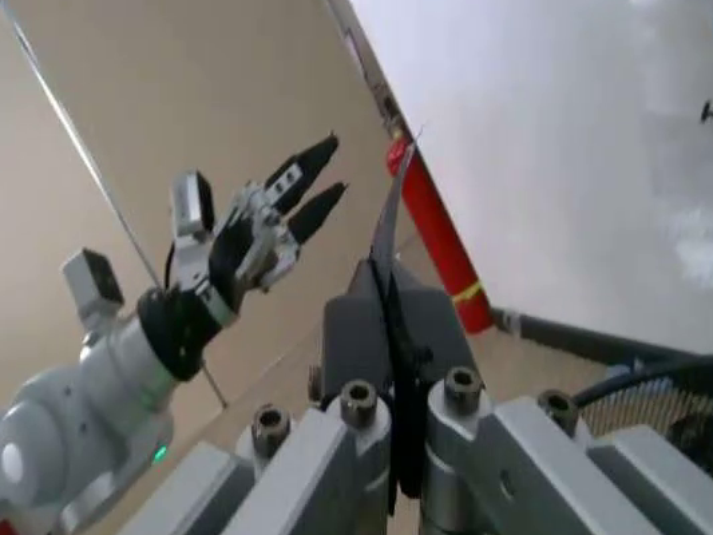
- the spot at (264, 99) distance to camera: 2177 mm.
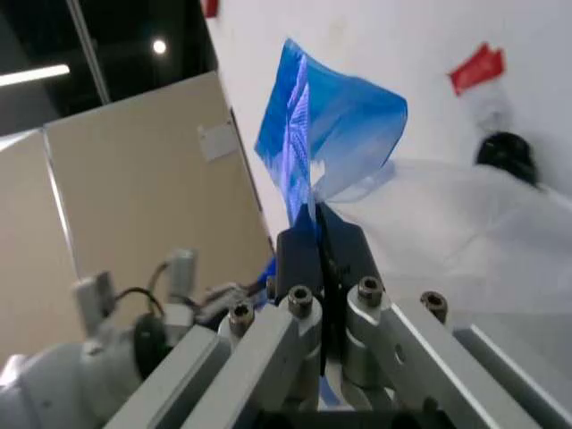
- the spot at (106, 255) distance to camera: 2031 mm.
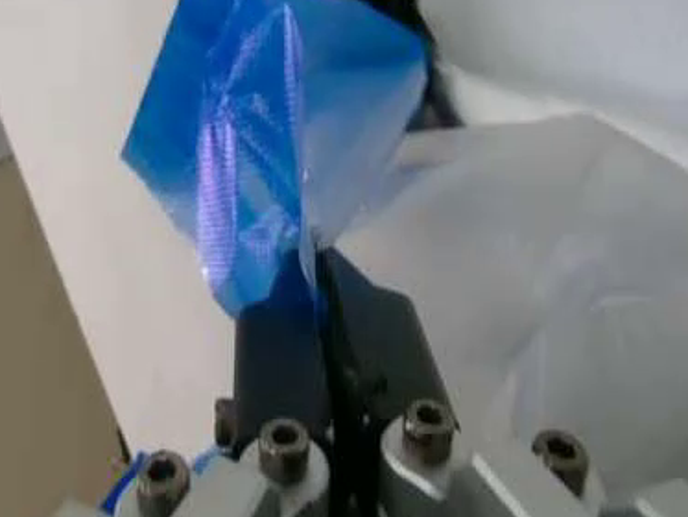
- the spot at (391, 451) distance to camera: 94 mm.
